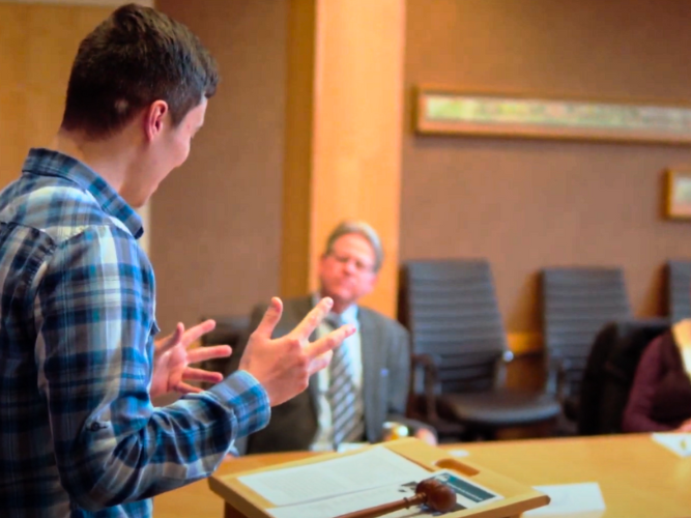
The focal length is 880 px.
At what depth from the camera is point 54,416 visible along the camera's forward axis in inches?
36.7

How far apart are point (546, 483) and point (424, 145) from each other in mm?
2824

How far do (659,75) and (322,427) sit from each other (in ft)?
11.0

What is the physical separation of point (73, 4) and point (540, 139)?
2.46 meters

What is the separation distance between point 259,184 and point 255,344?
3.52 metres

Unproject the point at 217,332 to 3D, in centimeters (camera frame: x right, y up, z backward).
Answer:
(-39, -22, -267)

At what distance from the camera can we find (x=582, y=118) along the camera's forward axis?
475 centimetres

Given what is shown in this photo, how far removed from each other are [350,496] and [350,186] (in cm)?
238

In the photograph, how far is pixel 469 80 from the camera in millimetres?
4580

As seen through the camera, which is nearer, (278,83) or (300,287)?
(300,287)

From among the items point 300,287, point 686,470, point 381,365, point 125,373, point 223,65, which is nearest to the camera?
point 125,373

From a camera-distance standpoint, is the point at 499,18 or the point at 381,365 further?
the point at 499,18

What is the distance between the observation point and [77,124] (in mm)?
1054

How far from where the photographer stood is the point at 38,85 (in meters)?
4.09

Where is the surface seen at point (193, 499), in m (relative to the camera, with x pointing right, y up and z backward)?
(-0.31, -0.50, -1.81)

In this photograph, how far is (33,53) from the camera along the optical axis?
13.3 ft

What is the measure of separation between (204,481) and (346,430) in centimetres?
69

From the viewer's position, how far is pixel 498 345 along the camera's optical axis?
441cm

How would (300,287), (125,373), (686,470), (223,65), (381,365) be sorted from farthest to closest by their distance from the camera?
(223,65), (300,287), (381,365), (686,470), (125,373)

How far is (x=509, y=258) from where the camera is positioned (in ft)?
15.6

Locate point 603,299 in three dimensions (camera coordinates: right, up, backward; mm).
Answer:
(1383, -219, -4682)

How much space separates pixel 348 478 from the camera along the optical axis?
5.07 ft

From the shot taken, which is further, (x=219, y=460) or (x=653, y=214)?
(x=653, y=214)
